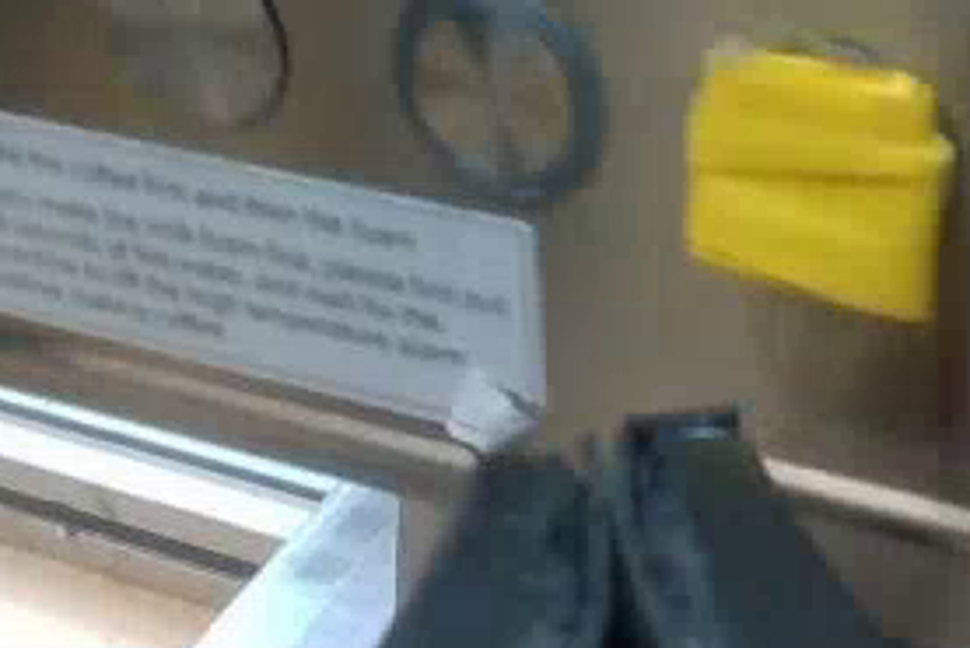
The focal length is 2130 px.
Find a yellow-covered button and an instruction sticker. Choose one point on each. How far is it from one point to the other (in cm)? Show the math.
Yellow-covered button: at (821, 162), depth ≈ 17.0 cm
Instruction sticker: at (341, 288), depth ≈ 20.2 cm
Difference across the image ≈ 4.4 cm
Depth difference = 20.2 - 17.0 = 3.2 cm
Distance = sqrt(difference across the image^2 + depth difference^2) = sqrt(4.4^2 + 3.2^2) = 5.4 cm
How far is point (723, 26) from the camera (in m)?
0.172
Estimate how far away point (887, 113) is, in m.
0.166
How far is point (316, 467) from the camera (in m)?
0.215
